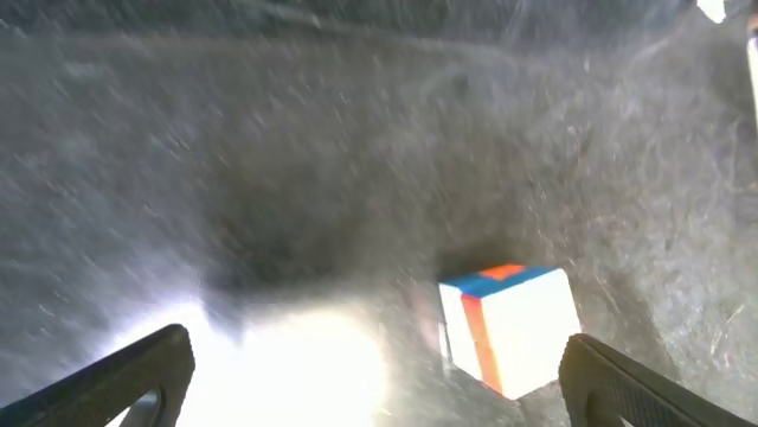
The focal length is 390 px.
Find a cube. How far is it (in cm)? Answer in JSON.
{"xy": [512, 319], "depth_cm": 18.9}
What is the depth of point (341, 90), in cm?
22.4
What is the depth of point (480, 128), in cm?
24.8
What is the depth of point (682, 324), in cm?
28.4
